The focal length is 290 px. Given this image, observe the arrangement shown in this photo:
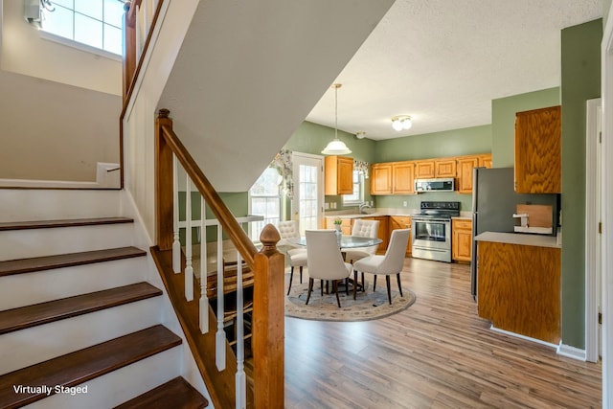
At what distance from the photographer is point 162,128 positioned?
5.45 ft

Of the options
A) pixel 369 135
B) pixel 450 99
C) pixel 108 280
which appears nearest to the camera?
pixel 108 280

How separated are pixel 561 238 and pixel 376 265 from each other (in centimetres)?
173

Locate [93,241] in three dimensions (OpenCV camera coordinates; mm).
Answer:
(-1276, 224, 1739)

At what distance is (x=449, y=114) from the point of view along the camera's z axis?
5.22 metres

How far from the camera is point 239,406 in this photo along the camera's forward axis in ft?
3.91

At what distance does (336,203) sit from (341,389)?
4565 mm

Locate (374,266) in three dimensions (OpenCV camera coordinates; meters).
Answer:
(0.83, 0.75, 3.50)

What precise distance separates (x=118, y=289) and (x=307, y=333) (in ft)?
5.68

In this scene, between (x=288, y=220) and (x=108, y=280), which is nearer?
(x=108, y=280)

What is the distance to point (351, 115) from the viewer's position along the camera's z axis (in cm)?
524

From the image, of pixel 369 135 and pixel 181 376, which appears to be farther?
pixel 369 135

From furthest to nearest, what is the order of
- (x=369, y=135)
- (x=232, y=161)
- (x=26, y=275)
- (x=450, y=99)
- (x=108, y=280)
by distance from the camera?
(x=369, y=135) → (x=450, y=99) → (x=232, y=161) → (x=108, y=280) → (x=26, y=275)

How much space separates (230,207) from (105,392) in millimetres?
2228

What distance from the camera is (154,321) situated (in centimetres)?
158

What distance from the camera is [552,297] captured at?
2.50 metres

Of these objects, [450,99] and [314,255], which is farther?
[450,99]

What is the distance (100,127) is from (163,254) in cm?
232

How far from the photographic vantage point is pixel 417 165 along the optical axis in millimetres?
6586

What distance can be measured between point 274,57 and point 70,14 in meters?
2.73

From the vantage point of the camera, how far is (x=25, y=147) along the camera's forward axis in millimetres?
2707

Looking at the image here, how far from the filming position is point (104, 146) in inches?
125

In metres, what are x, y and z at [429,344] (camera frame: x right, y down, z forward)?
(1.07, 1.22, 2.54)
